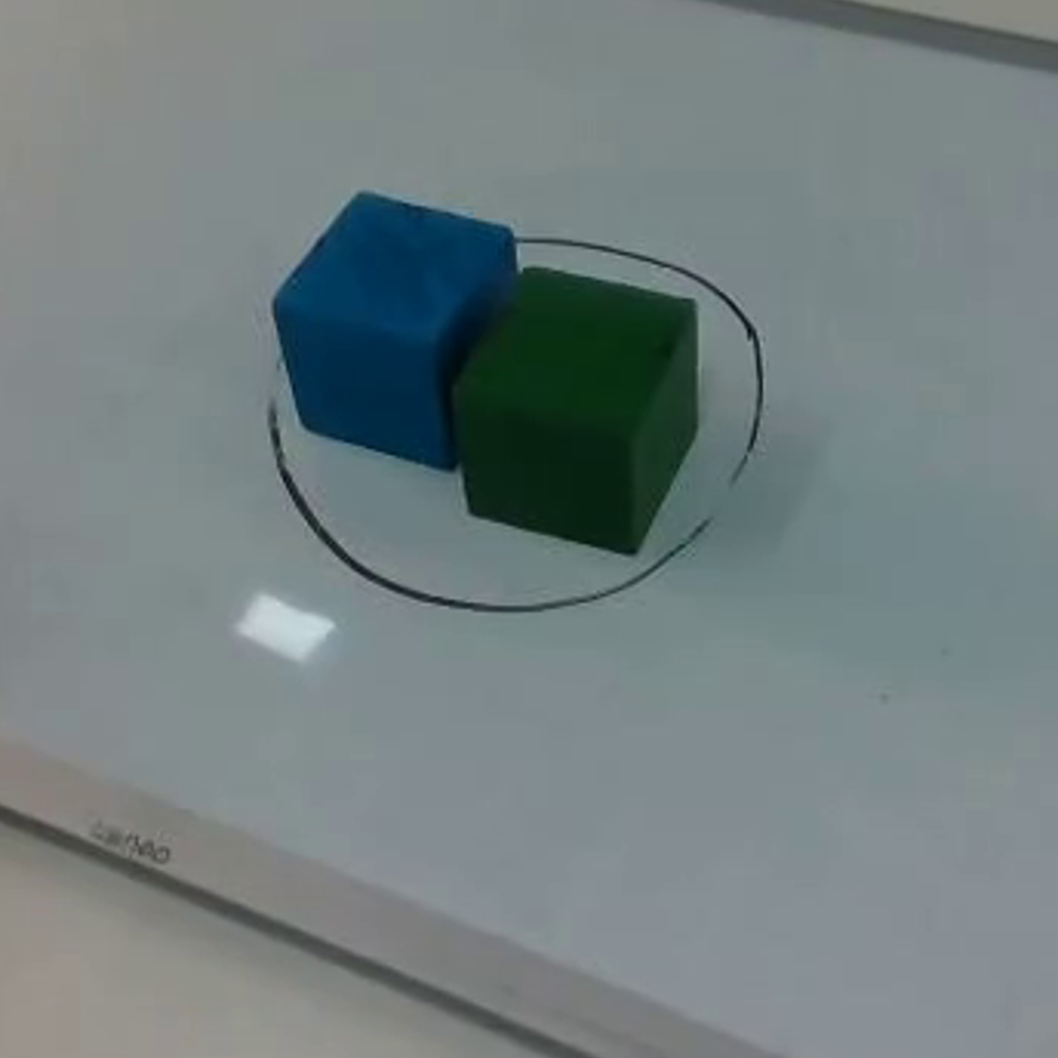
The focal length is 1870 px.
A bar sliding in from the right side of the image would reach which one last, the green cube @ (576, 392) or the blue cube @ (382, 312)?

the blue cube

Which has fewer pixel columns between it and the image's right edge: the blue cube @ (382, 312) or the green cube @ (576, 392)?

the green cube

